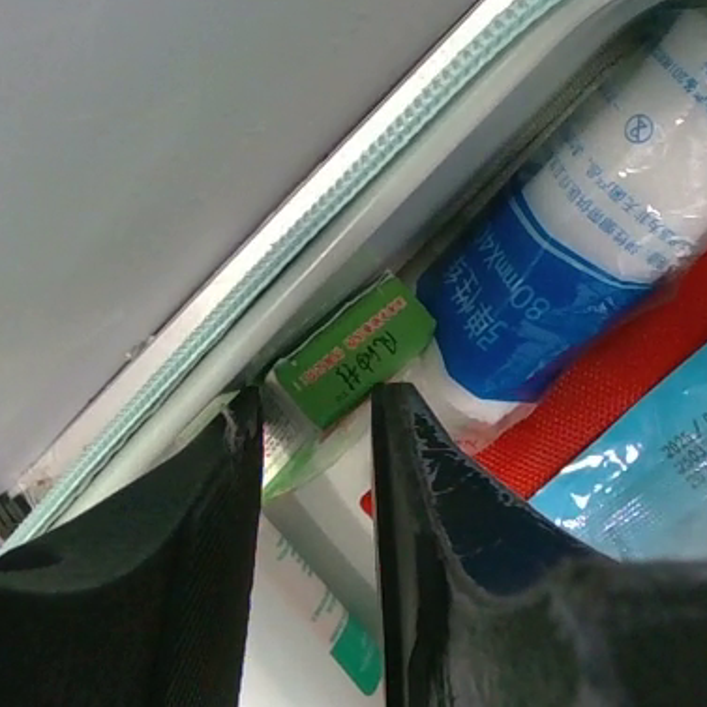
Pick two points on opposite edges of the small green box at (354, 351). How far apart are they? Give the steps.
True size ≈ 2.7 cm
Edges: (294, 401), (416, 301)
Size in the image = √((416 − 294)² + (401 − 301)²) = 158 px
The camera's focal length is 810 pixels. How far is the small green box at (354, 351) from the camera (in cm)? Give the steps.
Distance = focal length × true size / size in the image = 810 × 2.7 / 158 = 13.8 cm
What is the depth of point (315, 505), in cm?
19.9
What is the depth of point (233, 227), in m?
0.233
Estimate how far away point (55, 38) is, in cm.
10.6
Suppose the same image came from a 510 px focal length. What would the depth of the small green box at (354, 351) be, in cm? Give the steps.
Distance = focal length × true size / size in the image = 510 × 2.7 / 158 = 8.7 cm
